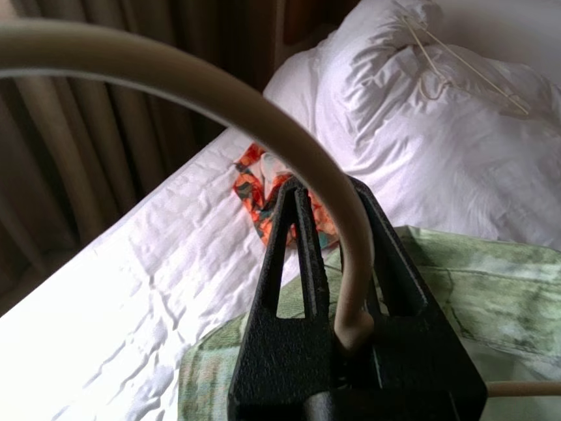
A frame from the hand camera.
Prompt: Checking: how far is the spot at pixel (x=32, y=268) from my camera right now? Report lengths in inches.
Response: Depth: 71.8 inches.

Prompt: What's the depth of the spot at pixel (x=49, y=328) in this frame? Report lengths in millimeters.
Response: 893 millimeters from the camera.

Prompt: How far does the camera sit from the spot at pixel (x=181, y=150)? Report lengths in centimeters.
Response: Close to 204.9 centimeters.

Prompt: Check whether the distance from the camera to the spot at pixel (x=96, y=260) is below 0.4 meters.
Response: No.

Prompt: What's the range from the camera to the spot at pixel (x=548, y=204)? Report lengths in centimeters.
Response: Estimated at 88.8 centimeters.

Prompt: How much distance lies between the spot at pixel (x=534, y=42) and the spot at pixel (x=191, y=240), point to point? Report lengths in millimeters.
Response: 1128 millimeters

